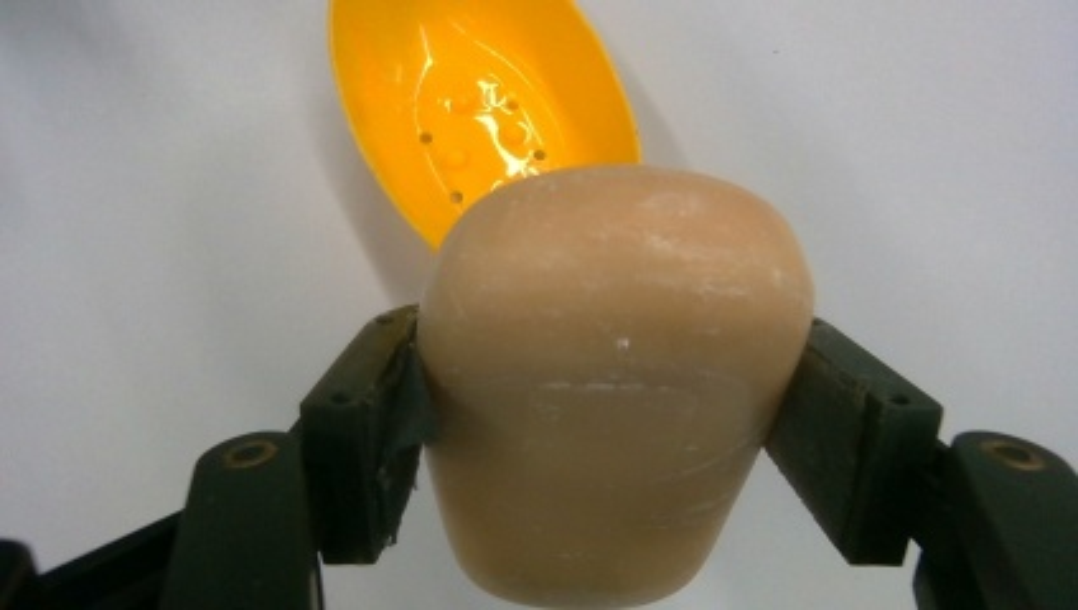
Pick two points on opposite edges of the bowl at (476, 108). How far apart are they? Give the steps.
Actual span ≈ 8.3 cm
Edge pixels: (354, 137), (595, 33)
Apparent span = √((595 - 354)² + (137 - 33)²) = 262 px
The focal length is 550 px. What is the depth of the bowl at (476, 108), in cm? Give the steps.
Depth = focal length · actual span / apparent span = 550 · 8.3 / 262 = 17.4 cm
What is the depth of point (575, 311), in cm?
7.2
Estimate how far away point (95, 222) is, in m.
0.200
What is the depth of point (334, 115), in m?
0.213
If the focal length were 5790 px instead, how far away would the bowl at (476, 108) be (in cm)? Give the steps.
Depth = focal length · actual span / apparent span = 5790 · 8.3 / 262 = 183.4 cm
